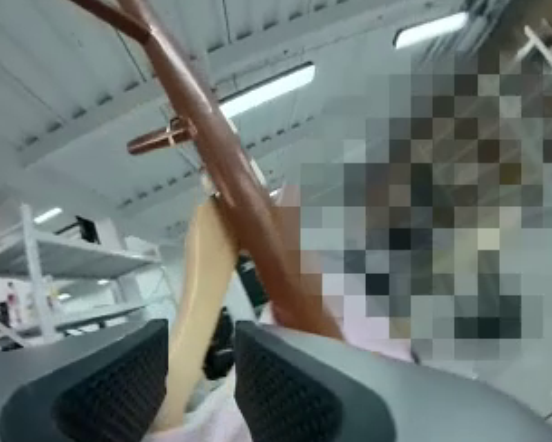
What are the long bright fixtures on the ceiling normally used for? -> They are normally used to light up the room.
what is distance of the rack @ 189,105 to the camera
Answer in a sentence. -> Relative to the camera, the rack @ 189,105 sits at a depth of 0.18 metres.
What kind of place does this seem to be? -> It looks like an indoor industrial or workshop-like space with a high ceiling and metal shelving.
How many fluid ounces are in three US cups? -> Three US cups hold 24 US fluid ounces.
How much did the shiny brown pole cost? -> The photo can't tell its price.
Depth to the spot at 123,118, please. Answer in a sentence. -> From the look of it, the spot at 123,118 is 1.72 metres from the camera.
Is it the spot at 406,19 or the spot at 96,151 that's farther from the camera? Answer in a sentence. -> Of the spot at 406,19 and the spot at 96,151, the camera is farther from the spot at 406,19.
